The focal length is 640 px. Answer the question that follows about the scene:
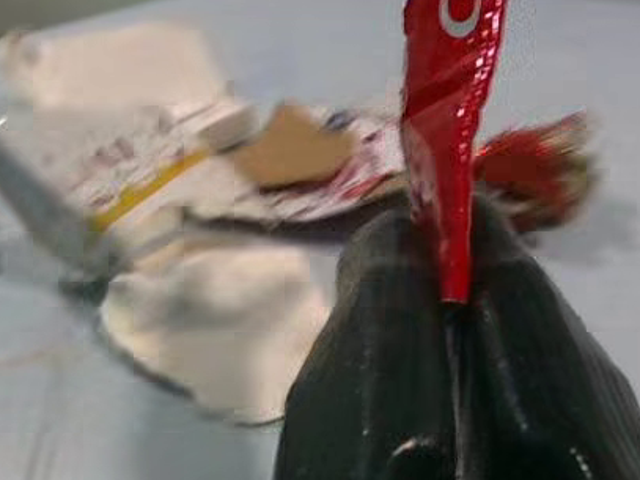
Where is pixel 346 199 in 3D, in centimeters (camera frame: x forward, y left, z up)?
(26.2, -1.1, 1.7)

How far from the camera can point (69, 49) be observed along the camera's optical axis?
0.405 meters

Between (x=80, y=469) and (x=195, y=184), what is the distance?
0.104 metres

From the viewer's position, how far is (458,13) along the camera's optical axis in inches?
3.21

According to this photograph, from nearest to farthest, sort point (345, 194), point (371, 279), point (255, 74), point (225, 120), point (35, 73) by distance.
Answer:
point (371, 279) < point (345, 194) < point (225, 120) < point (35, 73) < point (255, 74)

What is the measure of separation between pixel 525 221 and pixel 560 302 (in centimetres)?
19.6

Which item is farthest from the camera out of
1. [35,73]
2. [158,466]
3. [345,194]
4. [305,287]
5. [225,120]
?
[35,73]

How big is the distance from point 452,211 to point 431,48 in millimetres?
24

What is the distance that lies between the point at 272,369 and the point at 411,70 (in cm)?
13.5

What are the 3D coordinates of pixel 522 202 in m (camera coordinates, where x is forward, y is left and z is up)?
(0.250, -0.082, 0.015)

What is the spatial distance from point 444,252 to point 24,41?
0.404 meters

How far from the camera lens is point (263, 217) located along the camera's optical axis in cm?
25.8

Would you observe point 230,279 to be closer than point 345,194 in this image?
Yes

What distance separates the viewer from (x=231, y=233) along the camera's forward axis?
253 mm

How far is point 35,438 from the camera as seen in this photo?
0.636 ft

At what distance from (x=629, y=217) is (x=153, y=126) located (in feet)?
0.680

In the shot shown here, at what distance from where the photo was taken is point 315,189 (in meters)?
0.286

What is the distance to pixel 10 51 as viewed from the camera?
0.395 m

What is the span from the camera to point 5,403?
206 mm

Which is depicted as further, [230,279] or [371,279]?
[230,279]

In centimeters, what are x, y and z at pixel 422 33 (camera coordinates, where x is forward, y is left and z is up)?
(8.4, -1.4, 2.8)

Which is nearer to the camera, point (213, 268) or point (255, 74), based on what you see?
point (213, 268)

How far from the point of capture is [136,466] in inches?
7.18
